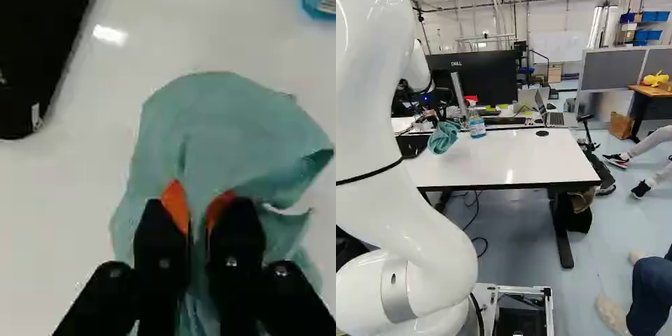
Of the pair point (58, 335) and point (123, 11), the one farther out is point (123, 11).
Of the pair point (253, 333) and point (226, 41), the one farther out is point (226, 41).
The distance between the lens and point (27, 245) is thirty-seven centimetres.
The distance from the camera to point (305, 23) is thirty-six centimetres.
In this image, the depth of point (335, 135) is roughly thirty-five centimetres.
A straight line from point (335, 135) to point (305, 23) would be fourteen centimetres long.
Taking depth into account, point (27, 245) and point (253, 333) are thirty-two centimetres apart.
